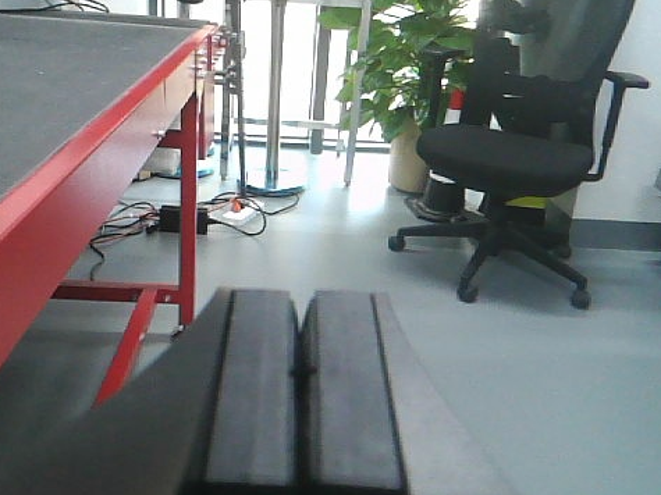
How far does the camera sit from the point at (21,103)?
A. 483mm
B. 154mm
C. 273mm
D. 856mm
D
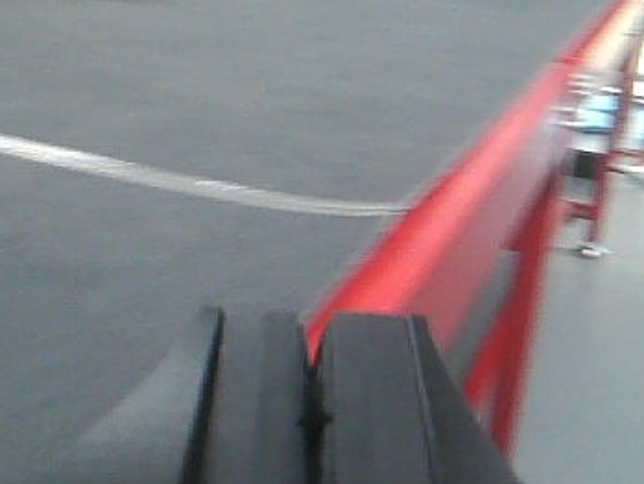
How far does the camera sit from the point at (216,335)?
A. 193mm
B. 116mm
B
